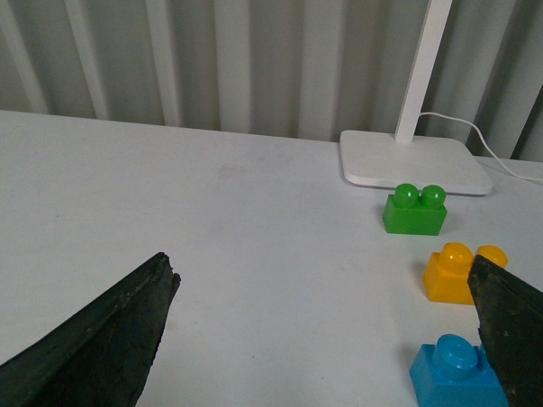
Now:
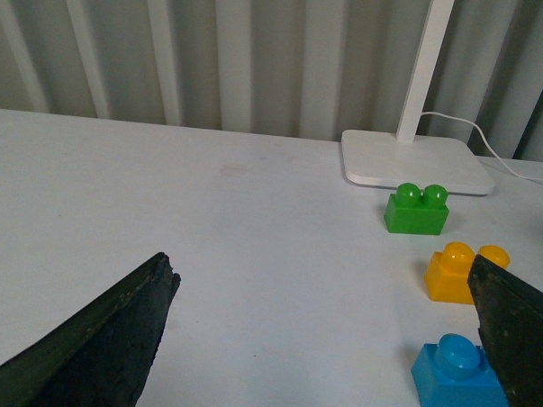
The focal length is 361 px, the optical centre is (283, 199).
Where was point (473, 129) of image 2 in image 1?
[471, 129]
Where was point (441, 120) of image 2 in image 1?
[440, 120]
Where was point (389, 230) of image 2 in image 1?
[387, 231]
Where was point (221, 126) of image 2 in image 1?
[219, 127]
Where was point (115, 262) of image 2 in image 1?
[114, 263]
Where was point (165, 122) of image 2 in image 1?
[164, 122]
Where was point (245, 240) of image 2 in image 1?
[243, 241]
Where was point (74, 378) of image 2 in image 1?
on the gripper
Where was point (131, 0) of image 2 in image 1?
[130, 1]
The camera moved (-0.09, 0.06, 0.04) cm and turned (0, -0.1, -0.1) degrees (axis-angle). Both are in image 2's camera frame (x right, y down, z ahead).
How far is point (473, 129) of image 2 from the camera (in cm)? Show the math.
In image 1: (471, 129)
Lens distortion: small
Without the rotation = (471, 129) rotated by (0, 0.1, 0.1) degrees = (472, 129)
Shift in x = 472 − 473 = -1 px, too small to triangulate
Depth by eye ≈ 62.9 cm
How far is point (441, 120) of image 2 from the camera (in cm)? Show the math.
In image 1: (440, 120)
Lens distortion: small
Without the rotation = (440, 120) rotated by (0, 0.1, 0.1) degrees = (441, 120)
Shift in x = 441 − 441 = 0 px, too small to triangulate
Depth by eye ≈ 63.4 cm
